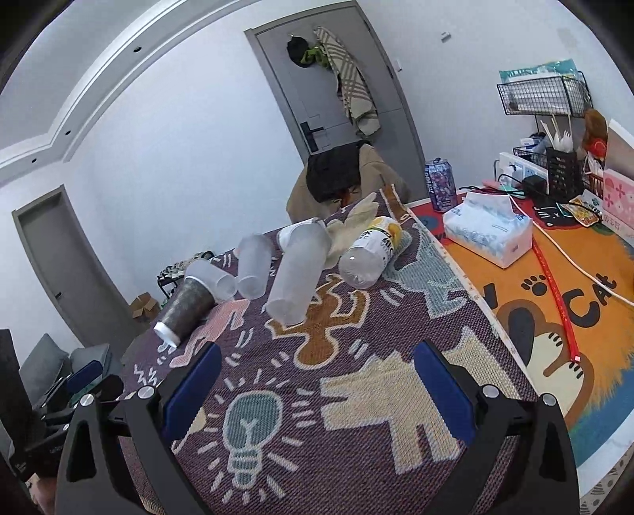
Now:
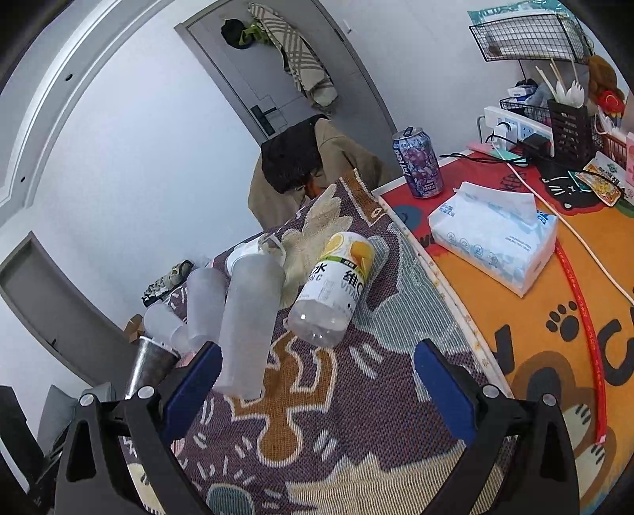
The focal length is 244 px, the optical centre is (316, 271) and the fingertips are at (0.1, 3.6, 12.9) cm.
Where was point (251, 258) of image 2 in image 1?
[307, 227]
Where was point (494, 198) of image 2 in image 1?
[487, 201]
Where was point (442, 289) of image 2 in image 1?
[448, 260]
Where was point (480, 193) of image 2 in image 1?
[479, 198]
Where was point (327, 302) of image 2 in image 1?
[371, 250]
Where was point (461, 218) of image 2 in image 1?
[464, 216]
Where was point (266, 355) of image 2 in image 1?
[311, 296]
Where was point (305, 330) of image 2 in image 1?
[349, 274]
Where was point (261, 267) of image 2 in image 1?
[315, 234]
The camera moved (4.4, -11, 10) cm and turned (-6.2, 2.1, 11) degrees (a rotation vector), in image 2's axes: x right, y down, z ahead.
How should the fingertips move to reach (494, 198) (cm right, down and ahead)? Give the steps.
Same point in image 1: (487, 201)
Lens distortion: too large to triangulate
Depth: about 18.0 cm
Right of the camera: about 17.0 cm
Down from the camera: about -7.0 cm
From the fingertips = (right, down, depth) - fingertips = (17.0, -7.0, 18.0) - (0.1, 3.6, 12.9) = (16.9, -10.6, 5.1) cm
Would the fingertips close on that exact spot? no
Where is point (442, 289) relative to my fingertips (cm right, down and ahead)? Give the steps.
Same point in image 1: (448, 260)
Lens distortion: too large to triangulate
Depth: about 23.7 cm
Right of the camera: about 13.4 cm
Down from the camera: about 1.9 cm
From the fingertips = (right, down, depth) - fingertips = (13.4, 1.9, 23.7) - (0.1, 3.6, 12.9) = (13.3, -1.7, 10.8) cm
Would the fingertips close on that exact spot? no
